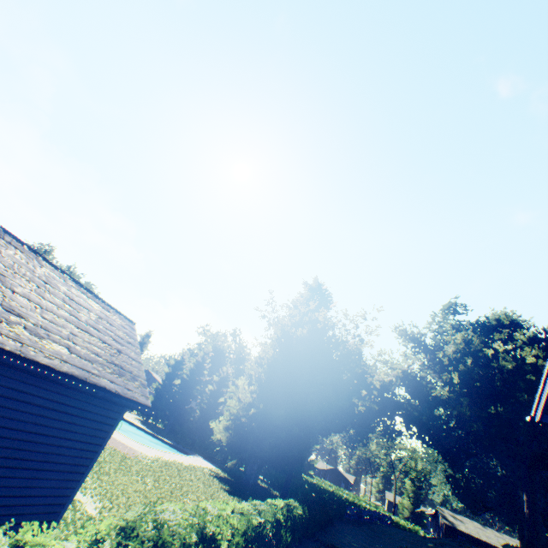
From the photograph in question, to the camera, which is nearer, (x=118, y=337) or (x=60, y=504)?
(x=60, y=504)

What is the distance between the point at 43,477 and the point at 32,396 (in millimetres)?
2095

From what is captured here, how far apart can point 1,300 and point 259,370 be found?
30.7 m

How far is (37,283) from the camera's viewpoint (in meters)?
7.04

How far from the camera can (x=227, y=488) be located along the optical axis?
21531mm

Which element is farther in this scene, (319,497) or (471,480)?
(471,480)

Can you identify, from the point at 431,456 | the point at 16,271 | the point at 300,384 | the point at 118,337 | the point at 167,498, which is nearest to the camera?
the point at 16,271

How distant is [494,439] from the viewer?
111 ft

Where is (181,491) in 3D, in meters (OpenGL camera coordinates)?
(-5.18, -12.26, -15.41)

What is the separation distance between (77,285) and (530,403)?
4816cm

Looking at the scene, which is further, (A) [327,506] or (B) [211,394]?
(B) [211,394]

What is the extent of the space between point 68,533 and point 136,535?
12.5ft

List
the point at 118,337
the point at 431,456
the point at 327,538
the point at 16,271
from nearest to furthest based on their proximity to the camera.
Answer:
the point at 16,271 → the point at 118,337 → the point at 327,538 → the point at 431,456

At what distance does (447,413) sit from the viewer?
120 ft

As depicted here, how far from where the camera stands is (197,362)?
46.6 metres

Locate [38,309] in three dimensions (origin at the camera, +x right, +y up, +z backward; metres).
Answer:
(-5.64, -0.85, -6.58)

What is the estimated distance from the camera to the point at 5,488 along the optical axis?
5691 millimetres

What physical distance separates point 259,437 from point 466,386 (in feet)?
106

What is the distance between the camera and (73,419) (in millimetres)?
6738

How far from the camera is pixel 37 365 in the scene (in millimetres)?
5746

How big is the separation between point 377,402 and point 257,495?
30.8 meters

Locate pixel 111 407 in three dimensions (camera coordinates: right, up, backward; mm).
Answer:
(-4520, -3709, -7633)

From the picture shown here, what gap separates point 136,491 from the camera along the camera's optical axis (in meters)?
12.4
